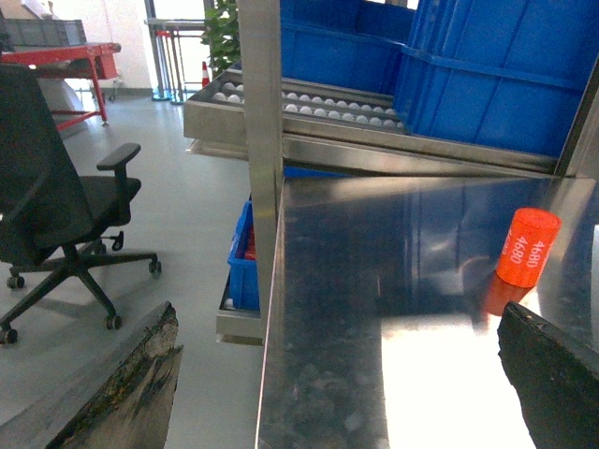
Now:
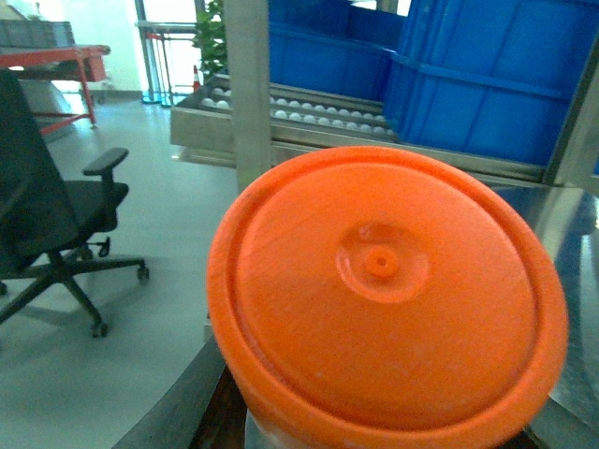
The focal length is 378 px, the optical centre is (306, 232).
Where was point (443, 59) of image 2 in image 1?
[453, 50]
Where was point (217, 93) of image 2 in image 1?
[228, 87]
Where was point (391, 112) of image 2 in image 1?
[401, 105]
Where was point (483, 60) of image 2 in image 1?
[494, 51]
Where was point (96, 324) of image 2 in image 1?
[110, 316]
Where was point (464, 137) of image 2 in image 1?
[475, 128]
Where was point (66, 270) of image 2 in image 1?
[81, 264]
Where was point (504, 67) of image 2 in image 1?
[515, 58]
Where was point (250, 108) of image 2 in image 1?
[262, 101]
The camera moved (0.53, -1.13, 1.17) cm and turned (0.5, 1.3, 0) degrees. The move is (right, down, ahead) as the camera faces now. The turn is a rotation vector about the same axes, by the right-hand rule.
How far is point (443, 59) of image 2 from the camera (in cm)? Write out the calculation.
Match in image 1: (453, 50)
Lens distortion: small
Without the rotation = (453, 50) rotated by (-0.5, -1.3, 0) degrees = (443, 56)
Parallax in y = 56 - 59 = -3 px, too small to triangulate
Depth ≈ 72.4 cm
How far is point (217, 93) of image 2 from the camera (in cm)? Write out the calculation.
Match in image 1: (228, 87)
Lens distortion: small
Without the rotation = (228, 87) rotated by (-0.5, -1.3, 0) degrees = (219, 90)
Parallax in y = 90 - 93 = -3 px, too small to triangulate
Depth ≈ 103.5 cm
